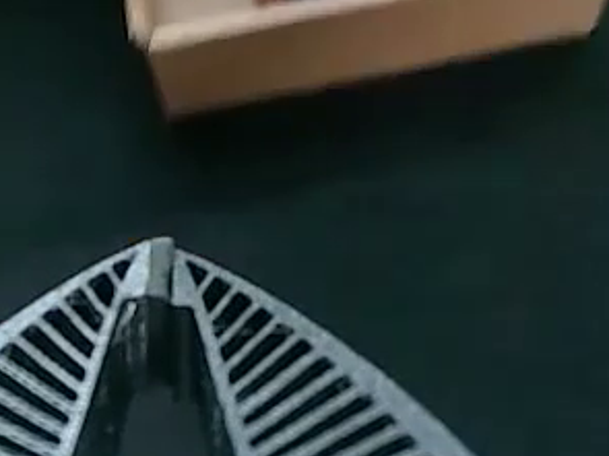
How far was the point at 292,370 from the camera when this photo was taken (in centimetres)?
10.1

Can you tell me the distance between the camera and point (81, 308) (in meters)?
0.11

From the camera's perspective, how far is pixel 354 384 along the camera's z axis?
0.10 m

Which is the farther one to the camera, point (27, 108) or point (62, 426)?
point (27, 108)

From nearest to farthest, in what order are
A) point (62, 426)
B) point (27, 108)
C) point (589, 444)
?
point (62, 426)
point (589, 444)
point (27, 108)

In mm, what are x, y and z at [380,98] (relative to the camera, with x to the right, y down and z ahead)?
(25, -42, 298)

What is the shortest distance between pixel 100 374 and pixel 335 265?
170mm

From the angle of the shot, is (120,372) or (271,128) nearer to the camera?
(120,372)

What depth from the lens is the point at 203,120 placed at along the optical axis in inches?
11.69

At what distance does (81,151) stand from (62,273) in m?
0.04

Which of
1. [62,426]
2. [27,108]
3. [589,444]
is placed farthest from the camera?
[27,108]

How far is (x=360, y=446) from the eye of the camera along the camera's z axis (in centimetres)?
9.2

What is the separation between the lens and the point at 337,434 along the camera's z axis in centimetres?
9.3

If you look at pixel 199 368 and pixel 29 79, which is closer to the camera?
pixel 199 368

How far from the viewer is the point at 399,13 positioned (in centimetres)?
28.4

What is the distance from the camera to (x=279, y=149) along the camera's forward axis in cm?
29.0

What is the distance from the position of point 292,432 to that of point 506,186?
0.20 m

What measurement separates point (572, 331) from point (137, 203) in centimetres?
13.0

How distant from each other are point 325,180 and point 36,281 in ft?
0.30

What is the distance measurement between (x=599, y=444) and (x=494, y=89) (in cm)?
11.2

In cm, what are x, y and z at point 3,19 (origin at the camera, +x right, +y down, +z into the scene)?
(-10.7, -7.4, 32.2)

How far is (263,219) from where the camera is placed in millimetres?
279

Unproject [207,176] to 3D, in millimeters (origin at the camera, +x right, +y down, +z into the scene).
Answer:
(-30, -16, 286)
